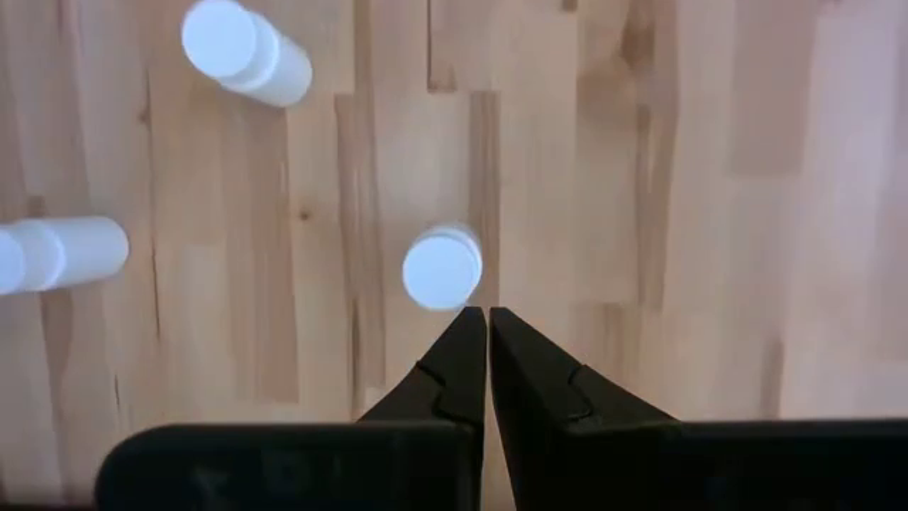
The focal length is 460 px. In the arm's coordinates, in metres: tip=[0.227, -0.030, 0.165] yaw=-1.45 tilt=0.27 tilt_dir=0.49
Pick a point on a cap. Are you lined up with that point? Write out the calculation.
Cap: at (443, 261)
Going straight down, the gripper lands at: (496, 254)
Offset right in the picture ≈ -0.025 m
Offset up in the picture ≈ 0.004 m
Picture right, in the arm's axes = (cos(yaw), sin(yaw)) = (cos(-1.45), sin(-1.45)) = (0.121, -0.993)
Picture up, in the arm's axes = (-sin(yaw), cos(yaw)) = (0.993, 0.121)
Move = offset right × picture right + offset up × picture up = -0.025 × (0.121, -0.993) + 0.004 × (0.993, 0.121) = (0.001, 0.025) m
Target = tip + move = (0.227, -0.030) + (0.001, 0.025) = (0.228, -0.005) m
Length of the move = √(0.001² + 0.025²) = 0.025 m
Lined up (within 0.02 m)? 0.025 ≥ 0.02, so no
